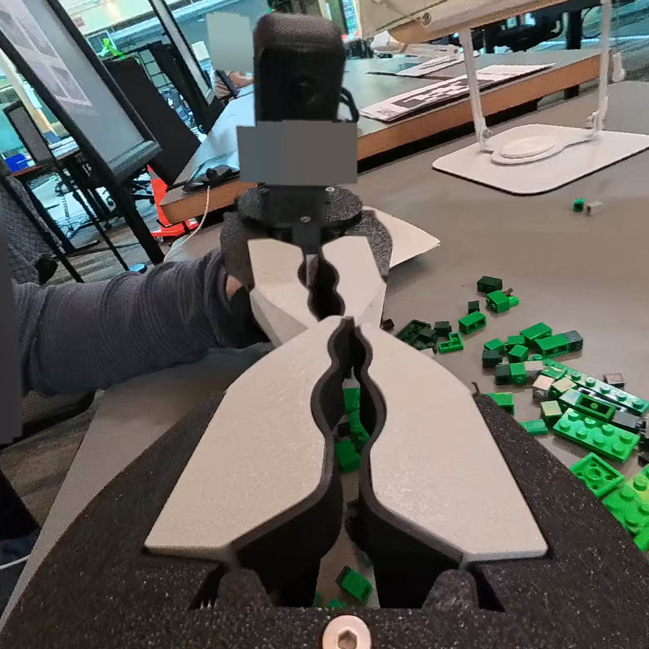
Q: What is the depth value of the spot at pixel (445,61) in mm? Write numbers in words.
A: one thousand seventy-four millimetres
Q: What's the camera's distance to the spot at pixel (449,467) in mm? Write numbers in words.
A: seventy-four millimetres
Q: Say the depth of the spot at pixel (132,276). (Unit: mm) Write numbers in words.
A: three hundred sixty-six millimetres
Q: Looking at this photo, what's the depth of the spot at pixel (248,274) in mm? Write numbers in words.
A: two hundred one millimetres
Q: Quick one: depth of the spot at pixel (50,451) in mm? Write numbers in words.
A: one thousand six hundred fifteen millimetres
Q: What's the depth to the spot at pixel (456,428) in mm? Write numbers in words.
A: eighty-two millimetres
